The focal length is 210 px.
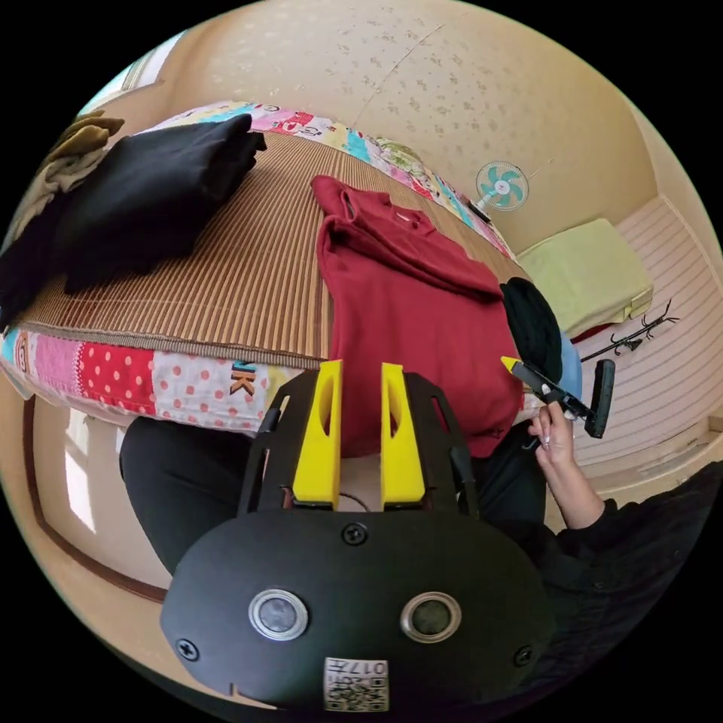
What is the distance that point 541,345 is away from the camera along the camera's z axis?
0.51m

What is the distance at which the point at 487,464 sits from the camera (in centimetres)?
46.7

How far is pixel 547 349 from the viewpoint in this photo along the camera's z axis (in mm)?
503

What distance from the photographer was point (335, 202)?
1.090ft

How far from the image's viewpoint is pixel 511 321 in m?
0.57

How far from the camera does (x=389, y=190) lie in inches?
22.93

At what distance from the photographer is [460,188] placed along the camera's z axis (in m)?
1.24

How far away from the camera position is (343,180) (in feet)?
1.51

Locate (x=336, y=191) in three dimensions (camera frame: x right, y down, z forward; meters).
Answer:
(-0.056, -0.360, 0.345)

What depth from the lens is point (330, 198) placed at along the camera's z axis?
1.099ft

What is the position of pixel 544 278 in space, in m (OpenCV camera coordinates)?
(1.808, -0.904, 1.564)
